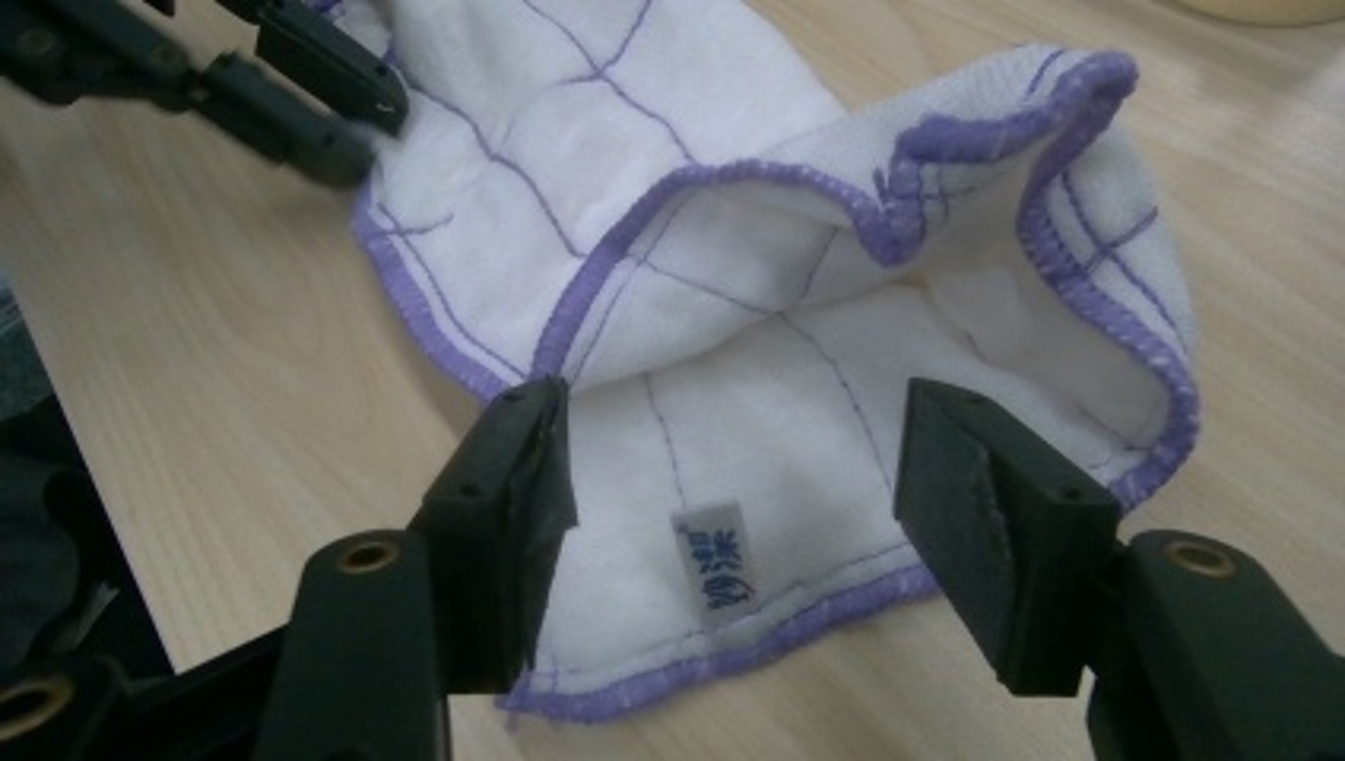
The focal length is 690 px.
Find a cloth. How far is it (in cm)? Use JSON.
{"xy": [664, 233], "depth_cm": 14.2}
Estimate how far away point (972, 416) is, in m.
0.085
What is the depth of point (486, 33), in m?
0.191
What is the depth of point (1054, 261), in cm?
12.4
